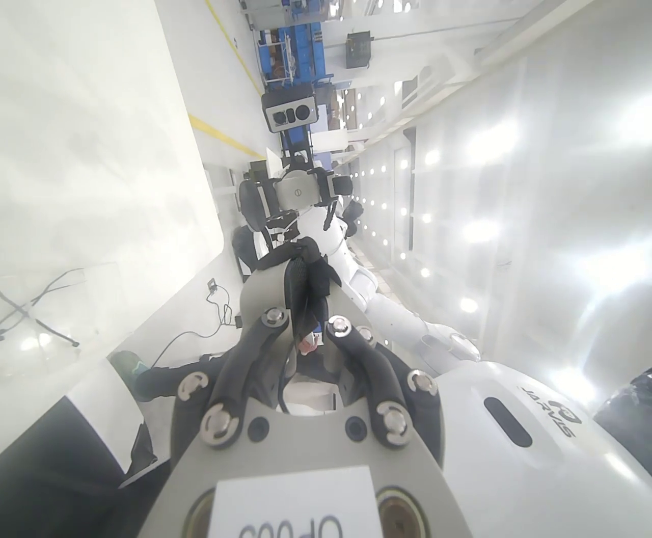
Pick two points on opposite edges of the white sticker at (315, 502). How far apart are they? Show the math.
Real size ≈ 3.4 cm
Endpoints: (214, 502), (375, 502)
Size in the image = 375 - 214 = 161 px
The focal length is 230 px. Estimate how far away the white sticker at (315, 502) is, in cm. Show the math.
Distance = focal length × real size / size in the image = 230 × 3.4 / 161 = 4.9 cm
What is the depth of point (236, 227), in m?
2.601
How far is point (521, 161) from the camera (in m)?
3.469
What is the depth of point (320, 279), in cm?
11.6
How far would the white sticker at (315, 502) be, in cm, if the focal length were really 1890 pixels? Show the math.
Distance = focal length × real size / size in the image = 1890 × 3.4 / 161 = 39.9 cm
